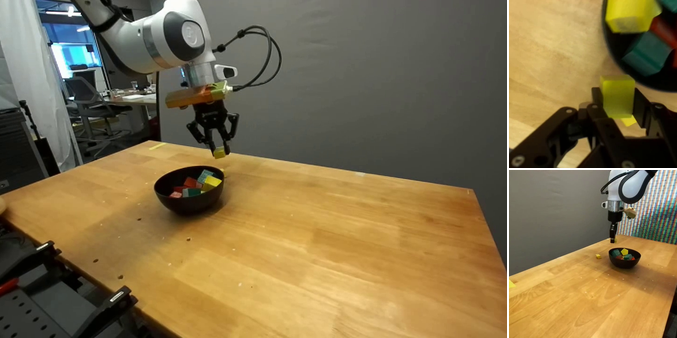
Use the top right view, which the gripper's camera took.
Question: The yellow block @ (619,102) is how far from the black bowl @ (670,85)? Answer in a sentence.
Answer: A straight line from the black bowl @ (670,85) to the yellow block @ (619,102) would be 3.2 in long.

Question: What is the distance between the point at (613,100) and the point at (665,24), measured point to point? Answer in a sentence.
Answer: The direct distance between the point at (613,100) and the point at (665,24) works out to 4.8 in.

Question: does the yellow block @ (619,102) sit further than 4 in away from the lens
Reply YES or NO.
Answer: YES.

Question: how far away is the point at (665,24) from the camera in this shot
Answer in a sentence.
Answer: The range from the camera to the point at (665,24) is 8.3 in.

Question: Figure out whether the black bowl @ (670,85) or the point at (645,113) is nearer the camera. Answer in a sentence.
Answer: Looking at the point at (645,113) and the black bowl @ (670,85), what sits nearer the lens is the point at (645,113).

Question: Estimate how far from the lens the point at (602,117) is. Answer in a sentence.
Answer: The point at (602,117) is at a depth of 4.4 in.

